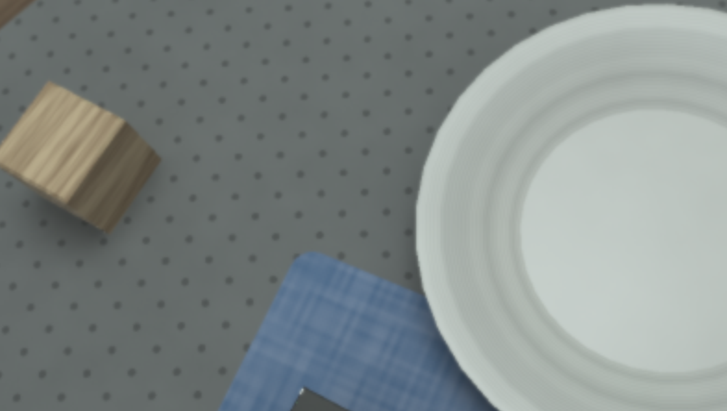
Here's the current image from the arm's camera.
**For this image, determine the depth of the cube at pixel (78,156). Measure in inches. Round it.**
About 13 inches from the camera.

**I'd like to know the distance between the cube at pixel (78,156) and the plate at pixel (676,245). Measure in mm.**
Straight line: 247 millimetres.

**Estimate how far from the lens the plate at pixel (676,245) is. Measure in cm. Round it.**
Around 31 centimetres.

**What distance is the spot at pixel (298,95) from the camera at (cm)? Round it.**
About 37 centimetres.

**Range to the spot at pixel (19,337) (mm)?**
Somewhere near 349 millimetres.

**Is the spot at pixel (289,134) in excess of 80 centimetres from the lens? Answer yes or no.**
no

